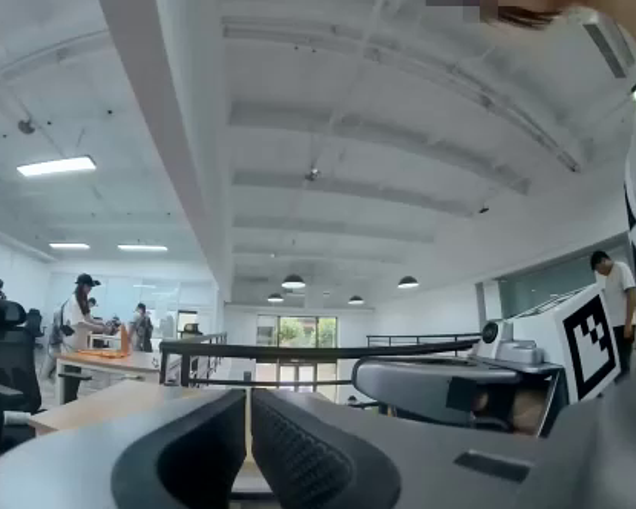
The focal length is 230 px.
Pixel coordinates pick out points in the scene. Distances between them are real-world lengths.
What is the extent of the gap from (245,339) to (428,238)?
6221 millimetres

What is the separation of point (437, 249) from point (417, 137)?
4319mm

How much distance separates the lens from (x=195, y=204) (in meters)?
1.843

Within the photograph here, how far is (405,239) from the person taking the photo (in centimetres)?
667.2

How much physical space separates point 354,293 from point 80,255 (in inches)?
335.62

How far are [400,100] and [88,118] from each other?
13.838ft

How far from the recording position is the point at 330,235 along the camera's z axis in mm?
6240

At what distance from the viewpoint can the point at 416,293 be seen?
7.290 m

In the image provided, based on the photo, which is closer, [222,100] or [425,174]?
[222,100]

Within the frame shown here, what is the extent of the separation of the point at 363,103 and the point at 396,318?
20.697 ft

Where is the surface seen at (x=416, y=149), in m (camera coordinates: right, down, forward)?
(1.539, -1.573, 3.449)

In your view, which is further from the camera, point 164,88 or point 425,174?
point 425,174

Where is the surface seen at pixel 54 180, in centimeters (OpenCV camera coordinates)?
(-505.3, -168.2, 259.7)

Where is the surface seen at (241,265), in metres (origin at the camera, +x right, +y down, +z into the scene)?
(-2.300, 0.340, 6.738)

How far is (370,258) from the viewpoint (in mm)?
7190

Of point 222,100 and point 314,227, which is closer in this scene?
point 222,100

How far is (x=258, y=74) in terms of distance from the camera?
2203 mm

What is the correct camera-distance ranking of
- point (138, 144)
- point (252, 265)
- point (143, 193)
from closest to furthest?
point (138, 144), point (143, 193), point (252, 265)

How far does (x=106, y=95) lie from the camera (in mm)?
1781

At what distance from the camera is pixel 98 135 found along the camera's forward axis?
7.411 ft

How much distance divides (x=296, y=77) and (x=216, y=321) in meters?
5.715

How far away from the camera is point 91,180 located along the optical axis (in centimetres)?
303.1

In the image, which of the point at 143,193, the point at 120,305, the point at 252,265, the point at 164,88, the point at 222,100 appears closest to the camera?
the point at 164,88
